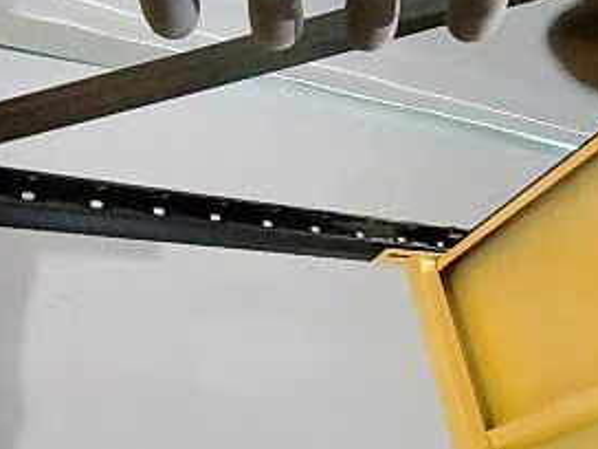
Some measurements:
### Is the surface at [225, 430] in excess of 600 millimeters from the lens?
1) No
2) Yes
2

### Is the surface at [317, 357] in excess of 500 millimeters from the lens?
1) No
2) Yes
2

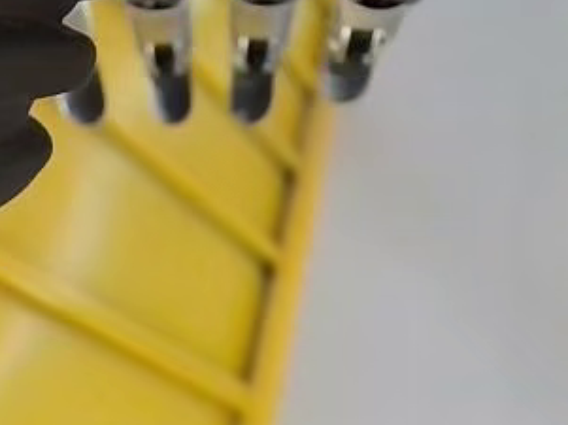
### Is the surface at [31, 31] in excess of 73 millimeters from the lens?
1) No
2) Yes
1

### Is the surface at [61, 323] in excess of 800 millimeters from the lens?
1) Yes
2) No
2

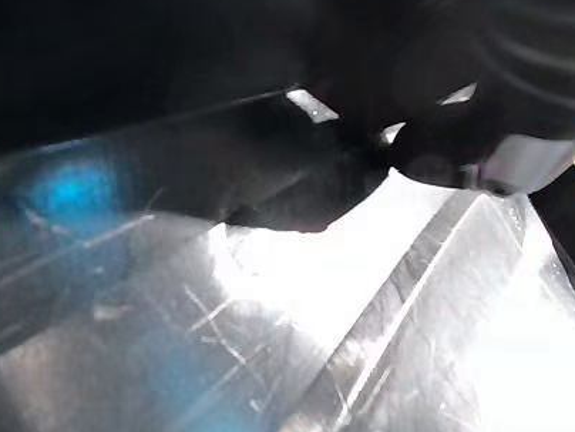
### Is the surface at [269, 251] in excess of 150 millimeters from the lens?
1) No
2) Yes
1

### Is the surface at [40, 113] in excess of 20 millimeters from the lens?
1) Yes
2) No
1

